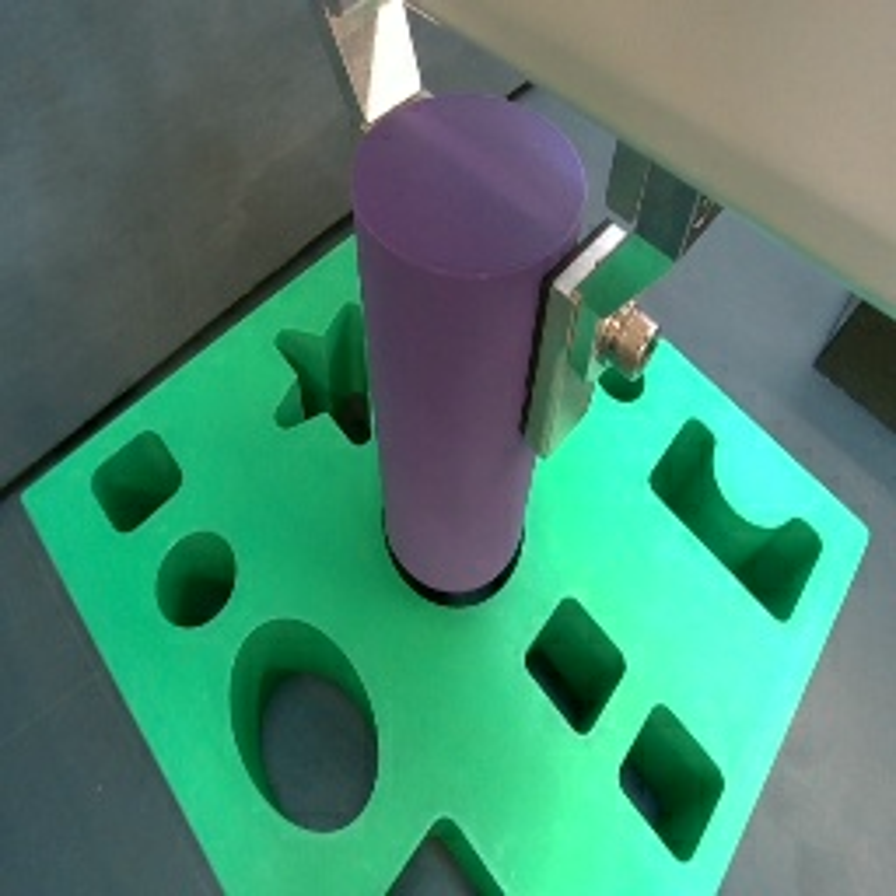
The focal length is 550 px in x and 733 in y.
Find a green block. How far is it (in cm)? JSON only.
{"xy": [614, 719], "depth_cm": 17.8}
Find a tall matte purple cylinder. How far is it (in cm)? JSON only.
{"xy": [463, 204], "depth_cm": 10.8}
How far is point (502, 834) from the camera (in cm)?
16.2
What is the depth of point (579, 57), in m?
0.070
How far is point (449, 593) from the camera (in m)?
0.183
